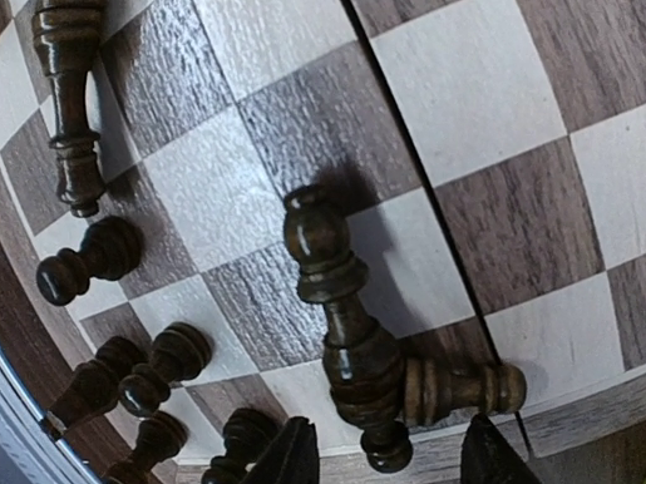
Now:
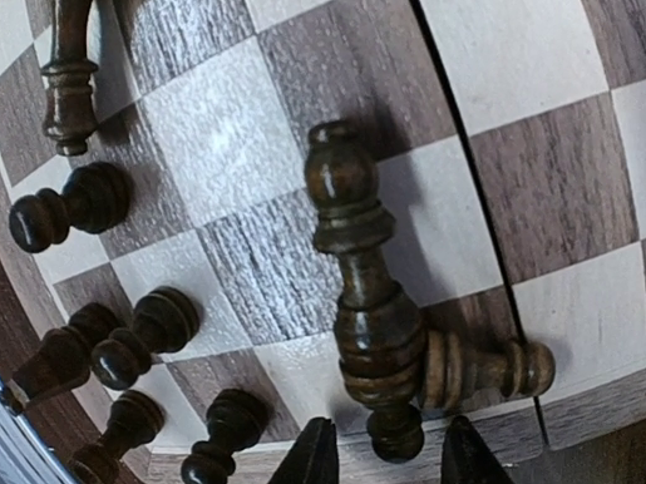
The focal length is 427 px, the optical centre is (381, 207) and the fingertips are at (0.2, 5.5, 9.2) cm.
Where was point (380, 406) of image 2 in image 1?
[368, 426]
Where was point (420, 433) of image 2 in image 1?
[409, 445]
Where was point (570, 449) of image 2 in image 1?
[556, 455]
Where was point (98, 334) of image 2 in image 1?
[123, 365]
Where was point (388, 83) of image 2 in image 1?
[356, 143]
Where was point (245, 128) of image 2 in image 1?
[235, 187]
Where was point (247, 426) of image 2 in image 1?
[259, 441]
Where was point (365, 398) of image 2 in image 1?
[354, 420]
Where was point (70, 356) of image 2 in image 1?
[100, 388]
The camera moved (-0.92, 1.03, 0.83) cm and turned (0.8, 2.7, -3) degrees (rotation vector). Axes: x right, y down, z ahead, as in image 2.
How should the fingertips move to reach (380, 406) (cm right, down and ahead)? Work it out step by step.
Same point in image 1: (368, 426)
Lens distortion: noticeable, but triangulation still works here
Without the rotation = (368, 426) rotated by (-0.8, -2.7, 3) degrees = (336, 433)
Shift in x = 336 - 380 = -44 px
Pixels from centre = 336 - 381 = -45 px
Depth = (focal length * move right - pixels from centre * move ahead) / shift = (427 * (-0.92) - (-45) * 0.83) / (-44) = (-392.84 - (-37.35)) / (-44) = -355.49 / (-44) = 8.1 cm
Right of the camera ≈ 0.0 cm
Down from the camera ≈ 4.1 cm
From the fingertips = (right, down, depth) - fingertips = (0.0, 4.1, 8.1) - (0.2, 5.5, 9.2) = (-0.2, -1.4, -1.1) cm
Would the fingertips close on that exact spot? maybe
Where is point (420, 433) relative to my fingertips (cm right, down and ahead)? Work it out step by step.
Same point in image 1: (409, 445)
Lens distortion: noticeable, but triangulation still works here
Without the rotation = (409, 445) rotated by (-0.8, -2.7, 3) degrees = (376, 453)
Shift in x = 376 - 420 = -44 px
Pixels from centre = 376 - 381 = -5 px
Depth = (focal length * move right - pixels from centre * move ahead) / shift = (427 * (-0.92) - (-5) * 0.83) / (-44) = (-392.84 - (-4.15)) / (-44) = -388.69 / (-44) = 8.8 cm
Right of the camera ≈ 0.9 cm
Down from the camera ≈ 5.2 cm
From the fingertips = (right, down, depth) - fingertips = (0.9, 5.2, 8.8) - (0.2, 5.5, 9.2) = (0.7, -0.3, -0.4) cm
Would the fingertips close on that exact spot? yes
